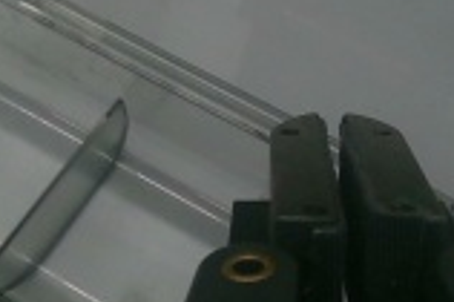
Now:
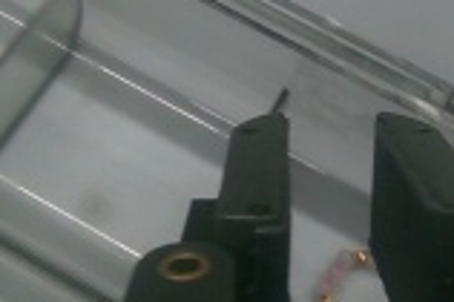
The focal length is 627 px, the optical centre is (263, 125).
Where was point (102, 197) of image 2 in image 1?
[141, 294]
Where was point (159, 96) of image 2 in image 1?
[192, 202]
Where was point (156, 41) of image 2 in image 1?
[191, 154]
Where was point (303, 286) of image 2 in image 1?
out of view
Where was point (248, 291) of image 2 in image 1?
on the gripper
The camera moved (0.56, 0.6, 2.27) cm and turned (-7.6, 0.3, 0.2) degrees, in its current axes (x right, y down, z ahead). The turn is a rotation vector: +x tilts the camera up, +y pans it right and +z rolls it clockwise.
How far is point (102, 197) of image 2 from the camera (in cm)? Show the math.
Match in image 1: (141, 294)
Lens distortion: small
Corrected for the turn = (141, 294) rotated by (7.6, -0.3, -0.2) degrees = (141, 208)
Disparity in x = 141 - 102 = 39 px
Pixels from centre = 141 - 263 = -122 px
Depth = (focal length × move right - pixels from centre × move ahead) / disparity = (627 × 0.56 - (-122) × 2.27) / 39 = (351.12 - (-276.94)) / 39 = 628.06 / 39 = 16.1 cm
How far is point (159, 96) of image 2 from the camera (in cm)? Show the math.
Match in image 1: (192, 202)
Lens distortion: small
Corrected for the turn = (192, 202) rotated by (7.6, -0.3, -0.2) degrees = (189, 119)
Disparity in x = 189 - 159 = 30 px
Pixels from centre = 189 - 263 = -74 px
Depth = (focal length × move right - pixels from centre × move ahead) / disparity = (627 × 0.56 - (-74) × 2.27) / 30 = (351.12 - (-167.98)) / 30 = 519.1 / 30 = 17.3 cm
